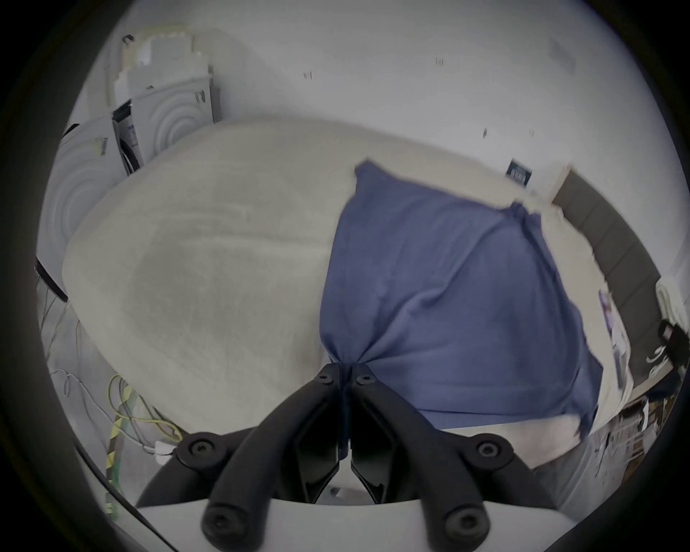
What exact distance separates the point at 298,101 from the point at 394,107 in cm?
52.9

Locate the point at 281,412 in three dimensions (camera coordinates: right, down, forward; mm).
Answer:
(-24, 51, 64)

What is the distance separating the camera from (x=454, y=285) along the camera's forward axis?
0.262 meters

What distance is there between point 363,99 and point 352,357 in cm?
116.6

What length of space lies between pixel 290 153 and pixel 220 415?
0.571 metres

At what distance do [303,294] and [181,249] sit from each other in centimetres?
21.0

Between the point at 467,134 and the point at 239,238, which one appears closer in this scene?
the point at 239,238

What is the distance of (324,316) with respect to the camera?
213mm

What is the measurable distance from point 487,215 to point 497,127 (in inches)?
33.49

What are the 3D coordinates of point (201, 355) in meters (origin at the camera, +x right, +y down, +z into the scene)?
(-0.150, 0.082, 0.168)

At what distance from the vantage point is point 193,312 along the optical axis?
0.193 metres

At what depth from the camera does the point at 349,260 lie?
265 mm

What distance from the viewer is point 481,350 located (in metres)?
0.207

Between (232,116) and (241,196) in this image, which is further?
(232,116)

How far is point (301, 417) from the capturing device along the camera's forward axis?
62mm

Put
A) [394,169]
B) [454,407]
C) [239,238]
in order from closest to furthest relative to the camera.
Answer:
[454,407], [239,238], [394,169]

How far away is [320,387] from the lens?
83 millimetres

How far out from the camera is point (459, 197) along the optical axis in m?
0.433

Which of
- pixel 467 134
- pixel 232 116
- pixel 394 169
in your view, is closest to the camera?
pixel 394 169

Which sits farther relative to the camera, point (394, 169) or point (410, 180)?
point (394, 169)

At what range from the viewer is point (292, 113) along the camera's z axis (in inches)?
35.33

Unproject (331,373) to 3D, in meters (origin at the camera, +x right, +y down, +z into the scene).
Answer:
(-0.007, 0.049, 0.096)

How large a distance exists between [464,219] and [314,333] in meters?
0.370
